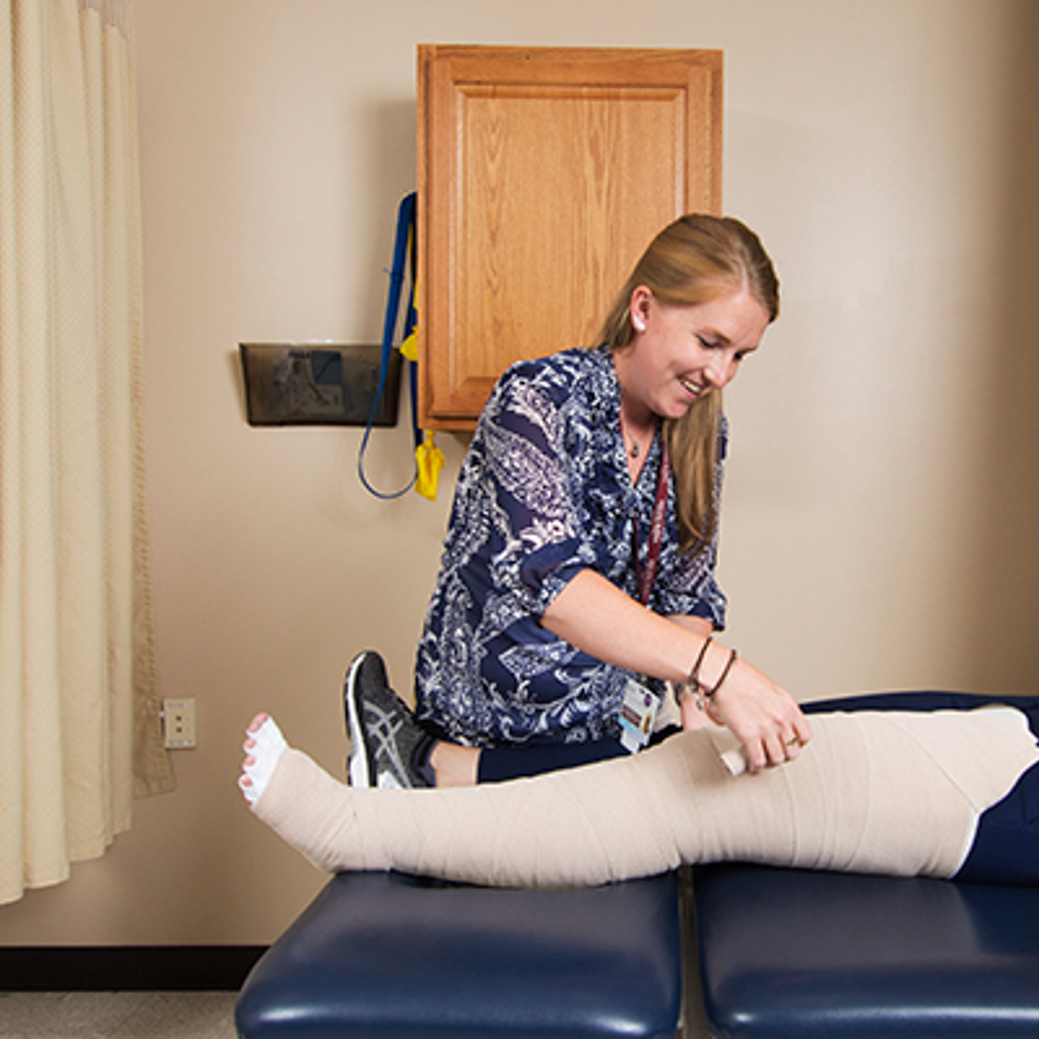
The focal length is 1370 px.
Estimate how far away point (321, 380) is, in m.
2.326
